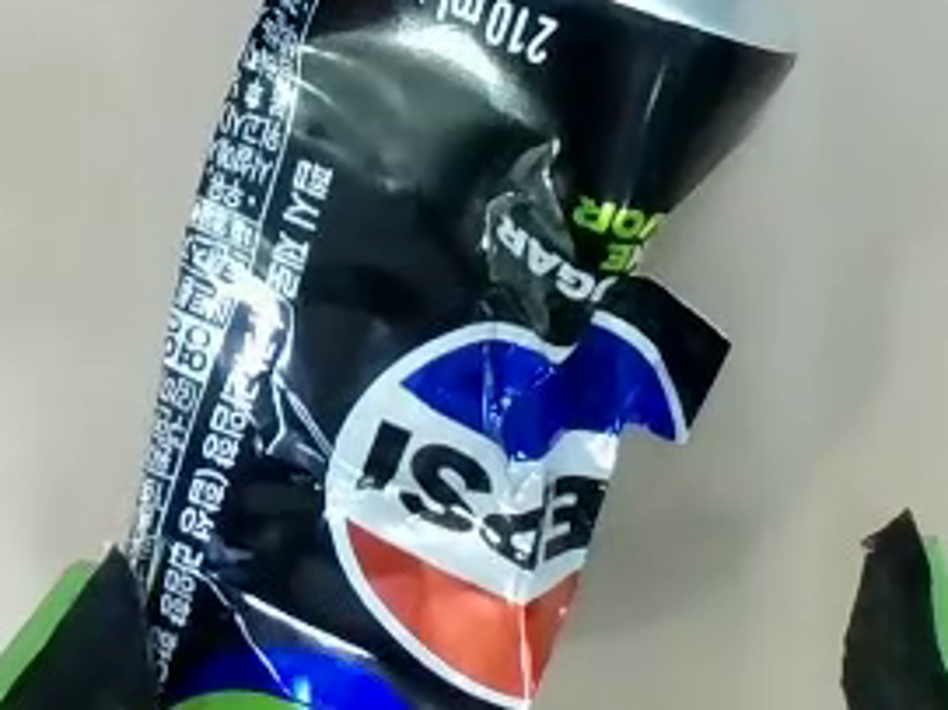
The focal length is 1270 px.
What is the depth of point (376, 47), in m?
0.117
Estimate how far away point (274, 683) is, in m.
0.136
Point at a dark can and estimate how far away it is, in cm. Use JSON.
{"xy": [494, 71], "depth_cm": 11.4}
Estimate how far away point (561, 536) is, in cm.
13.4
